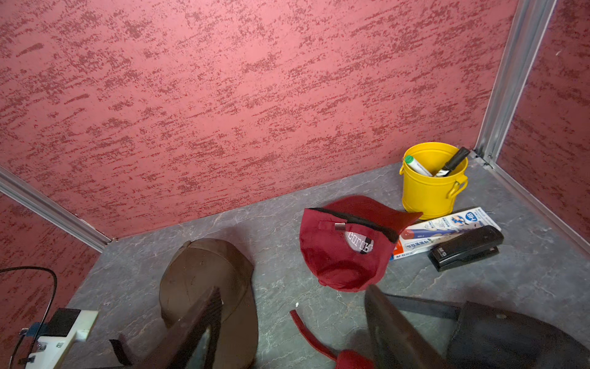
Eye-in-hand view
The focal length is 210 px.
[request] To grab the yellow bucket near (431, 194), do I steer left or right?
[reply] right
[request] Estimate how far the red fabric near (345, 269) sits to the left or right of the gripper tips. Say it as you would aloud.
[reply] right nine centimetres
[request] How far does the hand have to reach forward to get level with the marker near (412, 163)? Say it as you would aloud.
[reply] twenty-nine centimetres
